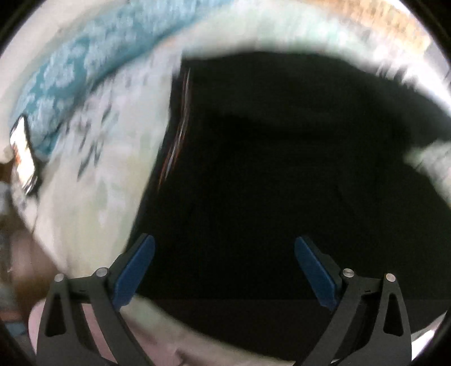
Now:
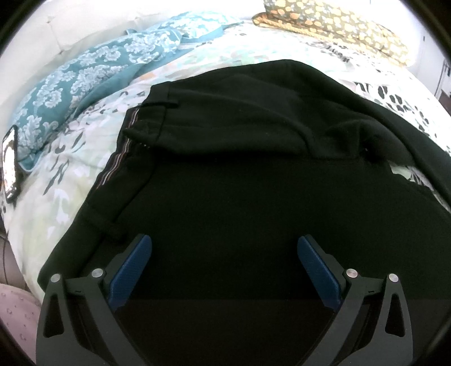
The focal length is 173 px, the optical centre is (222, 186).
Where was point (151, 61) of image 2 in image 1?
[169, 30]
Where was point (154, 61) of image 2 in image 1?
[171, 29]
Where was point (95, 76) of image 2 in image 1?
[109, 47]
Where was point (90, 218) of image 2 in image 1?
[170, 199]
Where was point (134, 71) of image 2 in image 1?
[153, 40]
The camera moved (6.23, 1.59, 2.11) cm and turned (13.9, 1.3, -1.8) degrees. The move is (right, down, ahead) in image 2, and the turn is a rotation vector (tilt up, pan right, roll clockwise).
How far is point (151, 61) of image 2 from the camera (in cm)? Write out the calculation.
Same point in image 1: (169, 30)
Lens distortion: too large to triangulate
Depth ≈ 34.7 cm
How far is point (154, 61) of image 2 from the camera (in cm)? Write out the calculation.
Same point in image 1: (171, 29)
Lens distortion: too large to triangulate
Depth ≈ 35.1 cm
